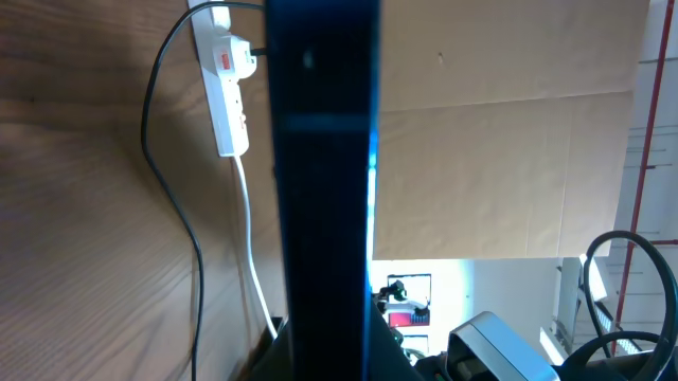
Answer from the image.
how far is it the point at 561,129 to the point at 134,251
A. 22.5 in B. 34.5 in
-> B
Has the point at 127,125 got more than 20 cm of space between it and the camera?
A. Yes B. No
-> A
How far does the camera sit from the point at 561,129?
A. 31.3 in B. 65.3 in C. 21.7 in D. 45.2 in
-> A
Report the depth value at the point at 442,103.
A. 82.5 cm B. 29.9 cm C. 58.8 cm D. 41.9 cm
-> A
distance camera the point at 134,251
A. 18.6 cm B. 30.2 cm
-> B
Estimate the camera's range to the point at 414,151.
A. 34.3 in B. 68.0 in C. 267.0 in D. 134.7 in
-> A
